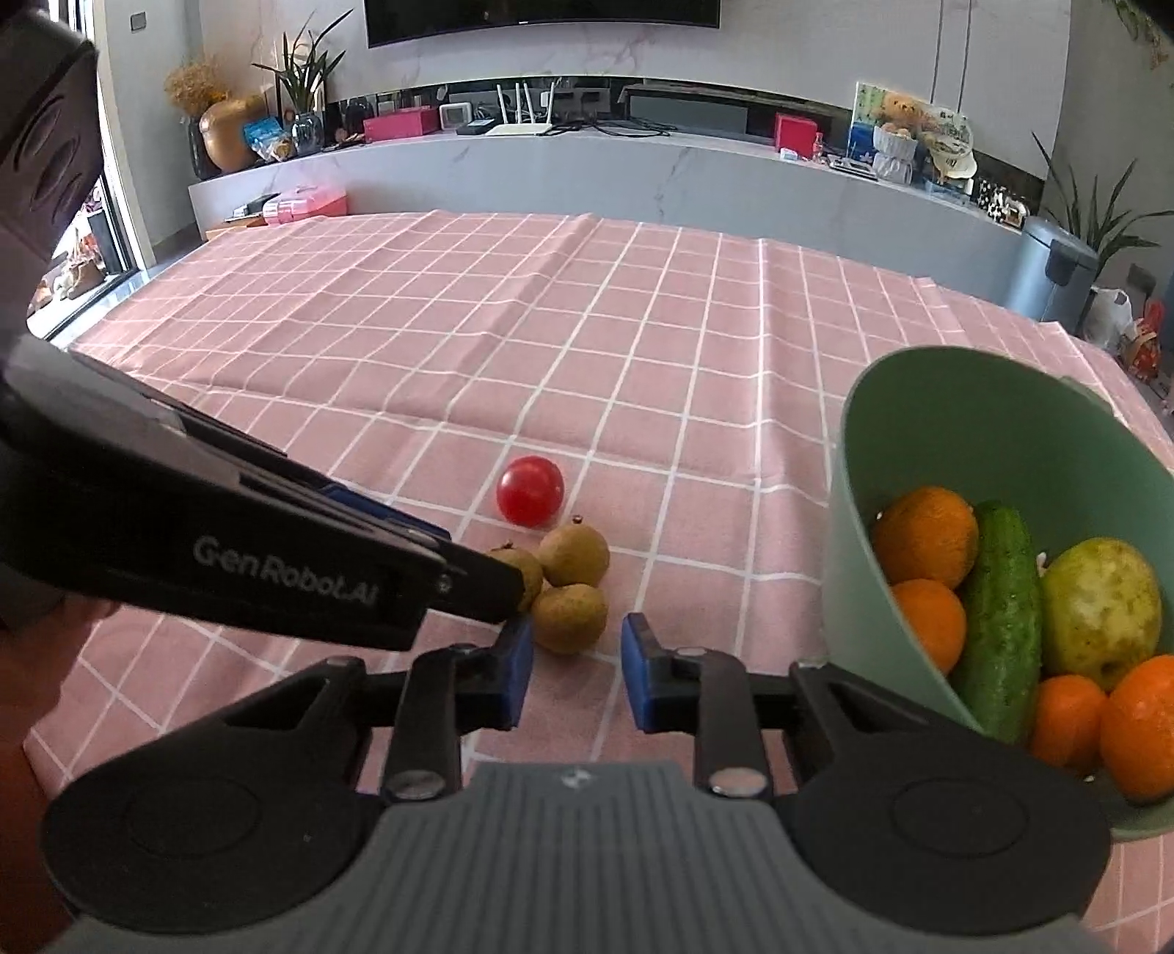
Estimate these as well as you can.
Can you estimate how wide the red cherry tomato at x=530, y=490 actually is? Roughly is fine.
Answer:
3 cm
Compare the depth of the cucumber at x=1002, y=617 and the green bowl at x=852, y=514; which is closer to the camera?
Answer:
the green bowl
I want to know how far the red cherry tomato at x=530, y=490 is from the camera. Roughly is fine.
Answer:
22 cm
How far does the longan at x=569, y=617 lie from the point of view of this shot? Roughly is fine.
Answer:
17 cm
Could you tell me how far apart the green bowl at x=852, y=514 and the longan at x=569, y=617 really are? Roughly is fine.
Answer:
9 cm
